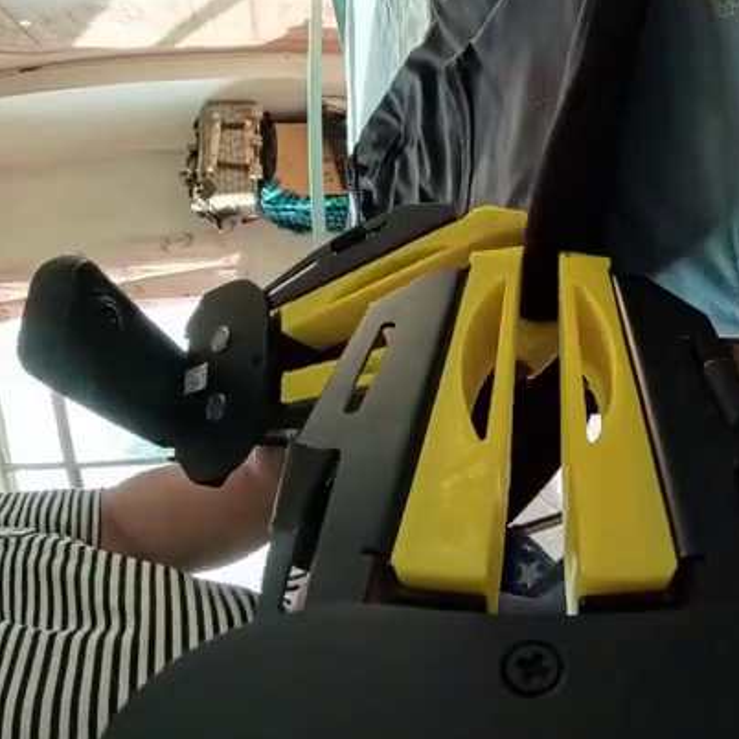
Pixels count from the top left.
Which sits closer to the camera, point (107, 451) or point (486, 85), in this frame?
Point (486, 85)
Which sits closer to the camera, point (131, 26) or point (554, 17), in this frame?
Point (554, 17)
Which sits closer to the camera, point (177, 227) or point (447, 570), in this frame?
Point (447, 570)
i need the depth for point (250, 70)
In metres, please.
2.52 m
